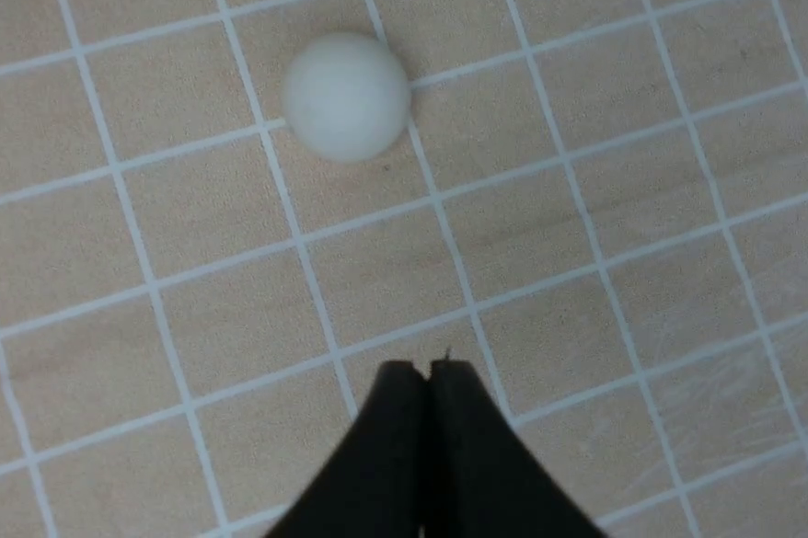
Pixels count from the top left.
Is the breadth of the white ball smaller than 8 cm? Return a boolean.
True
